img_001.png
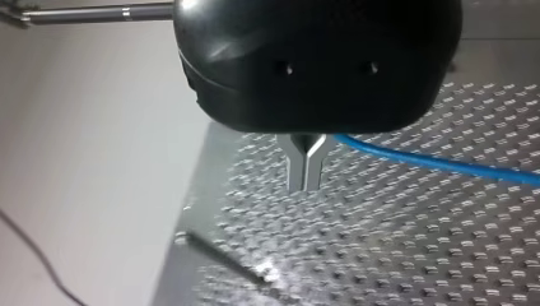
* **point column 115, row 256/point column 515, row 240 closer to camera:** Point column 515, row 240
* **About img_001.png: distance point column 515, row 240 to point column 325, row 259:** 17.1 centimetres
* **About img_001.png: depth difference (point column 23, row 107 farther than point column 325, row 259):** 26.4 centimetres
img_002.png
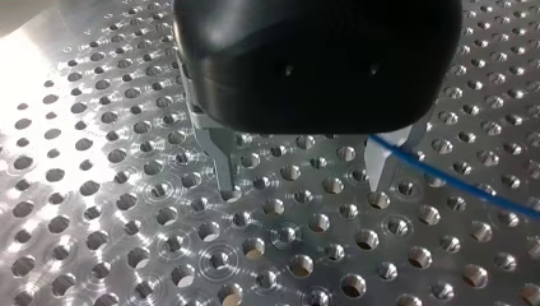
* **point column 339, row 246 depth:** 15.3 centimetres
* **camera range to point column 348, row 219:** 16.0 centimetres
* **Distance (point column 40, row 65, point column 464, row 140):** 24.1 centimetres
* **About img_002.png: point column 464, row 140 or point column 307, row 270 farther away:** Point column 464, row 140
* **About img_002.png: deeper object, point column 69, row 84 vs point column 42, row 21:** Point column 42, row 21
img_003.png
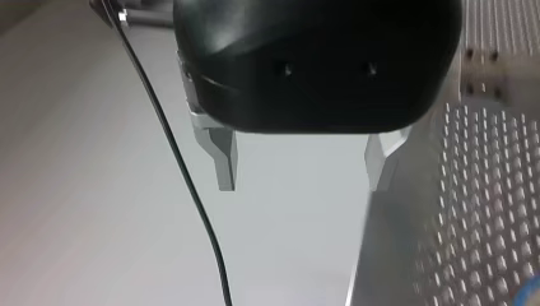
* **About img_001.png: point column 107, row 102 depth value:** 59.7 centimetres
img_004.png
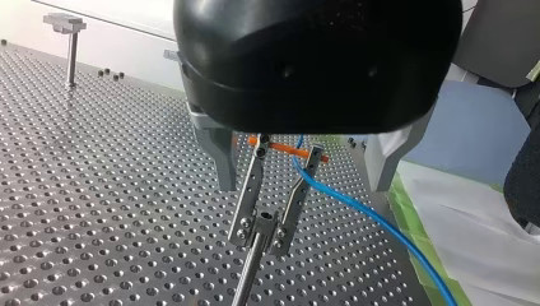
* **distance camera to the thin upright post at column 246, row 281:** 21.1 centimetres
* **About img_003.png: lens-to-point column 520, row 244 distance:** 33.6 centimetres
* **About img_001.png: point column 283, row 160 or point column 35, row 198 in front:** Point column 283, row 160
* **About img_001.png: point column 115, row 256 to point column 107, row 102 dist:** 25.4 centimetres
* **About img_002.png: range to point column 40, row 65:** 23.3 centimetres
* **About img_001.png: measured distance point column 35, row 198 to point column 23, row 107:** 19.4 centimetres
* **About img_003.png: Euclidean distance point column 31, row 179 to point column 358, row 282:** 38.6 centimetres
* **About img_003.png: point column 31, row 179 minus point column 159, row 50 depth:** -17.1 centimetres
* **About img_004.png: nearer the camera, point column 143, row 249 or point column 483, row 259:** Point column 143, row 249
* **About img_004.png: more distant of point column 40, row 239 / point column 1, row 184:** Point column 1, row 184
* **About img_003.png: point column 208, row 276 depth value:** 34.9 centimetres
